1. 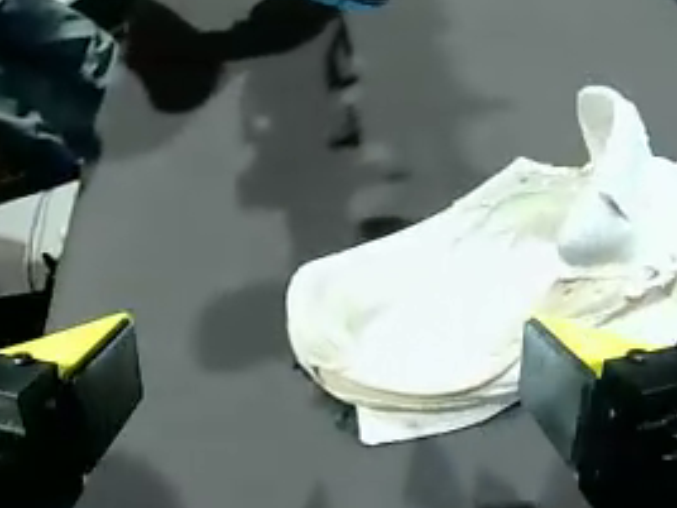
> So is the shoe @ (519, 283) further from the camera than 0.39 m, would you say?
no
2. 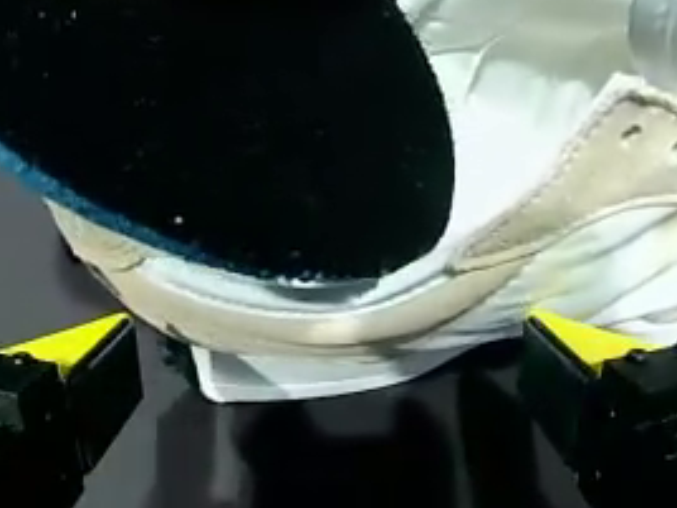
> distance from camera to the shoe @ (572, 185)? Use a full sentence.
Looking through the camera, the shoe @ (572, 185) is about 0.086 m away.
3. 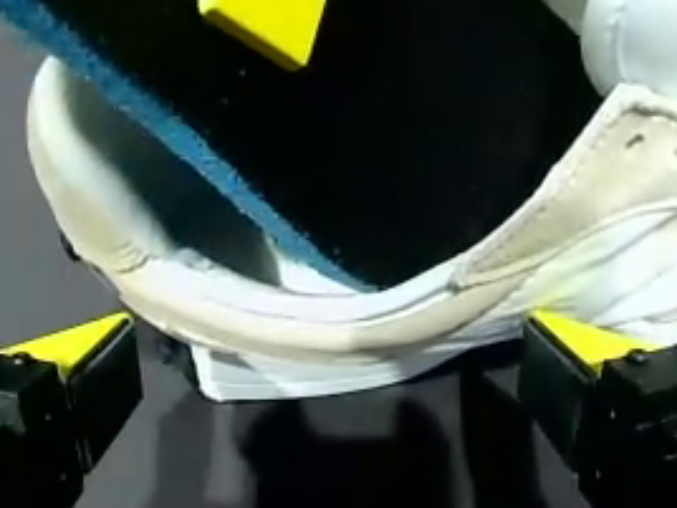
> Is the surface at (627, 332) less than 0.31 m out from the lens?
yes
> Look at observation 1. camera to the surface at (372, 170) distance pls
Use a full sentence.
The surface at (372, 170) lies at roughly 0.397 m from the camera.
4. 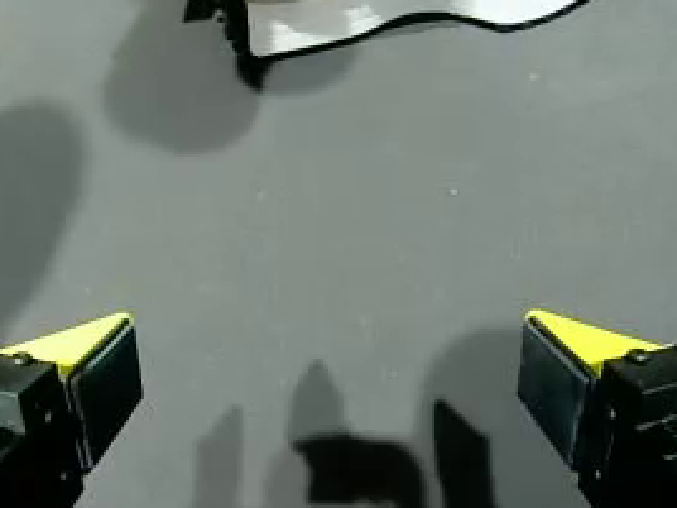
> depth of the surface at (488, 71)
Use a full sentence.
From the viewpoint of this photo, the surface at (488, 71) is 0.285 m away.
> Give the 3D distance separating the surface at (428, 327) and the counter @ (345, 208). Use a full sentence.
The surface at (428, 327) and the counter @ (345, 208) are 0.073 m apart.
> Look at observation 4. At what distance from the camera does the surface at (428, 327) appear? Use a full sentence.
Seen from the camera, the surface at (428, 327) lies at a depth of 0.245 m.
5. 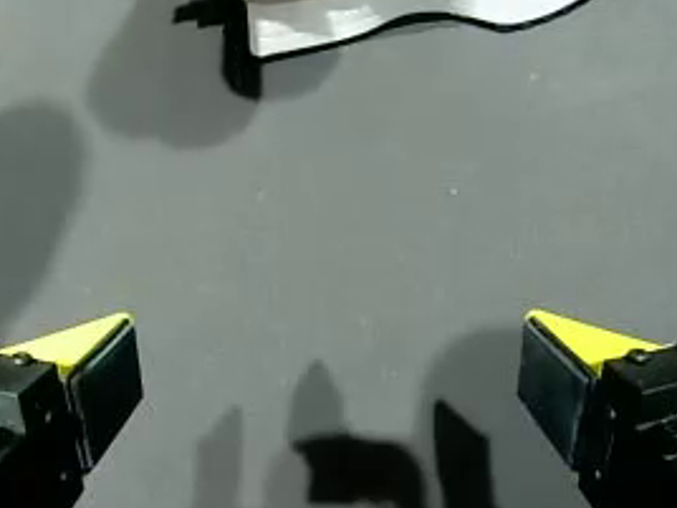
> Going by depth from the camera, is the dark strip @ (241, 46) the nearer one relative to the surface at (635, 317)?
no
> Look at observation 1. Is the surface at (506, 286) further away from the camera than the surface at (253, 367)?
no
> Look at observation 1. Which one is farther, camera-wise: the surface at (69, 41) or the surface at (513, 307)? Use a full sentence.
Between the surface at (69, 41) and the surface at (513, 307), the greater distance from the camera belongs to the surface at (69, 41).
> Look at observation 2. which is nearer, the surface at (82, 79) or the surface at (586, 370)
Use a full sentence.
Checking the surface at (82, 79) against the surface at (586, 370), the one with less depth is the surface at (82, 79).
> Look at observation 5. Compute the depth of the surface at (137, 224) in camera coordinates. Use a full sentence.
The distance between the lens and the surface at (137, 224) is 0.279 m.
